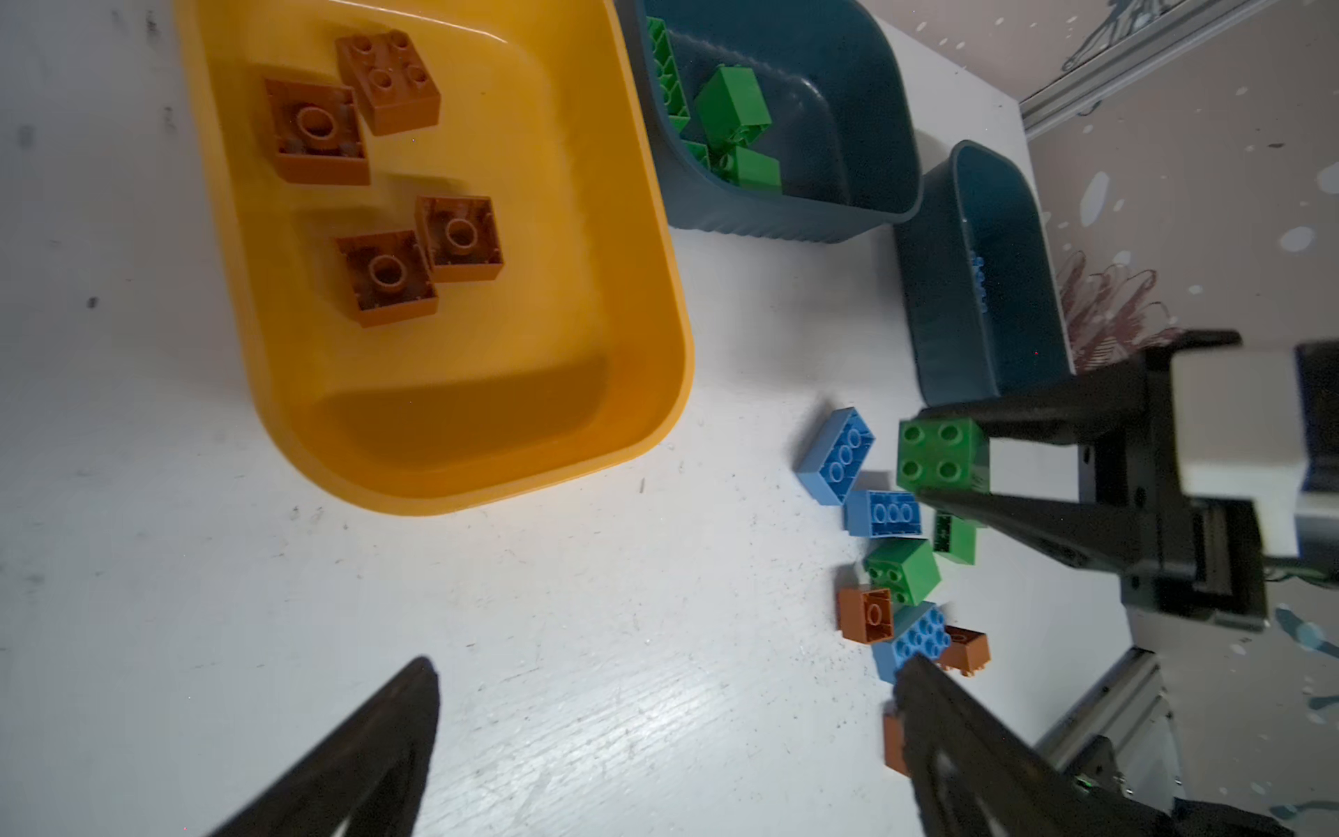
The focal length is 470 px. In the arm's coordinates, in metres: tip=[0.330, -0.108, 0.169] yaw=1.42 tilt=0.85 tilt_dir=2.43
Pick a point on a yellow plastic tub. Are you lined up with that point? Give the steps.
Yellow plastic tub: at (457, 408)
Going straight down, the gripper lands at: (491, 591)
Error right in the picture ≈ -0.022 m
Error up in the picture ≈ 0.081 m
Picture right, in the arm's axes = (cos(yaw), sin(yaw)) = (cos(1.42), sin(1.42)) = (0.150, 0.989)
Picture up, in the arm's axes = (-sin(yaw), cos(yaw)) = (-0.989, 0.150)
Move = error right × picture right + error up × picture up = -0.022 × (0.150, 0.989) + 0.081 × (-0.989, 0.150) = (-0.083, -0.010) m
New position = tip + move = (0.330, -0.108) + (-0.083, -0.010) = (0.247, -0.118) m
Length of the move = √((-0.083)² + (-0.010)²) = 0.084 m
Lined up (within 0.02 m)? 0.084 ≥ 0.02, so no
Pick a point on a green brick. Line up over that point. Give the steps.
Green brick: at (941, 448)
Going straight down, the gripper lands at: (491, 591)
Error right in the picture ≈ 0.169 m
Error up in the picture ≈ 0.060 m
Picture right, in the arm's axes = (cos(yaw), sin(yaw)) = (cos(1.42), sin(1.42)) = (0.150, 0.989)
Picture up, in the arm's axes = (-sin(yaw), cos(yaw)) = (-0.989, 0.150)
Move = error right × picture right + error up × picture up = 0.169 × (0.150, 0.989) + 0.060 × (-0.989, 0.150) = (-0.034, 0.176) m
New position = tip + move = (0.330, -0.108) + (-0.034, 0.176) = (0.296, 0.068) m
Length of the move = √((-0.034)² + 0.176²) = 0.179 m
Already lined up (within 0.02 m)? 0.179 ≥ 0.02, so no
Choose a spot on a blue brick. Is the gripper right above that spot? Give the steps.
Blue brick: at (830, 466)
Going straight down, the gripper lands at: (491, 591)
Error right in the picture ≈ 0.217 m
Error up in the picture ≈ 0.065 m
Picture right, in the arm's axes = (cos(yaw), sin(yaw)) = (cos(1.42), sin(1.42)) = (0.150, 0.989)
Picture up, in the arm's axes = (-sin(yaw), cos(yaw)) = (-0.989, 0.150)
Move = error right × picture right + error up × picture up = 0.217 × (0.150, 0.989) + 0.065 × (-0.989, 0.150) = (-0.032, 0.224) m
New position = tip + move = (0.330, -0.108) + (-0.032, 0.224) = (0.298, 0.116) m
Length of the move = √((-0.032)² + 0.224²) = 0.226 m
Lined up (within 0.02 m)? 0.226 ≥ 0.02, so no
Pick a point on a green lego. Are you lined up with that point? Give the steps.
Green lego: at (899, 565)
Going straight down, the gripper lands at: (491, 591)
Error right in the picture ≈ 0.276 m
Error up in the picture ≈ 0.000 m
Picture right, in the arm's axes = (cos(yaw), sin(yaw)) = (cos(1.42), sin(1.42)) = (0.150, 0.989)
Picture up, in the arm's axes = (-sin(yaw), cos(yaw)) = (-0.989, 0.150)
Move = error right × picture right + error up × picture up = 0.276 × (0.150, 0.989) + 0.000 × (-0.989, 0.150) = (0.041, 0.273) m
New position = tip + move = (0.330, -0.108) + (0.041, 0.273) = (0.371, 0.165) m
Length of the move = √(0.041² + 0.273²) = 0.276 m
Lined up (within 0.02 m)? 0.276 ≥ 0.02, so no
